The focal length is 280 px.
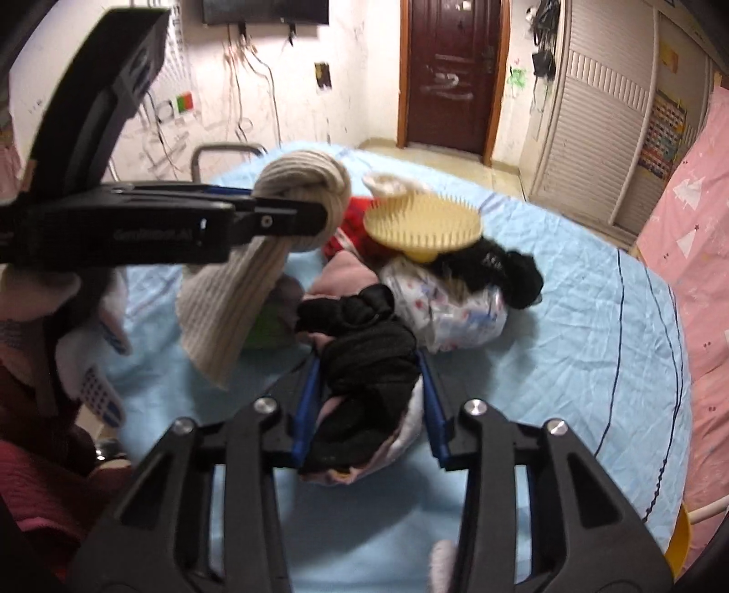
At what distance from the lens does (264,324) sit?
5.50 inches

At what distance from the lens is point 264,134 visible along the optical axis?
1185mm

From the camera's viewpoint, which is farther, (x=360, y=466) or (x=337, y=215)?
(x=337, y=215)

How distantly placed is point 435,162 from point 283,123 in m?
1.417

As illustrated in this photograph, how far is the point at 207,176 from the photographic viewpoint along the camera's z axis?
3.110 ft

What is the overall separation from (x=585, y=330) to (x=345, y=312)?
0.576 feet

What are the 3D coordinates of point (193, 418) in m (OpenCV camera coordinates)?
(-0.094, 0.070, 0.116)

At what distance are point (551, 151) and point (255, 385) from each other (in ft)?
6.824

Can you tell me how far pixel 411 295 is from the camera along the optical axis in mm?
132

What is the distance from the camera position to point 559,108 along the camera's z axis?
1.209 metres

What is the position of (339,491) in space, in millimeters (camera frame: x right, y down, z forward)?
(-14, 90, 99)

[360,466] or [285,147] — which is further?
[285,147]

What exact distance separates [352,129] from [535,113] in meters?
1.518

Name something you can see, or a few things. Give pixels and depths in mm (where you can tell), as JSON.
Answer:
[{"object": "scarf", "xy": [301, 183], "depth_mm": 140}, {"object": "patterned plastic bag", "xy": [456, 301]}, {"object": "yellow bristle brush", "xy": [424, 224], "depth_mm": 159}]

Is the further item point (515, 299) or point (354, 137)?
point (354, 137)

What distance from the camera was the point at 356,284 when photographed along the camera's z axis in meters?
0.126

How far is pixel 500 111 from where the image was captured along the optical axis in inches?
73.27

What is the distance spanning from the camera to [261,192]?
0.139 metres
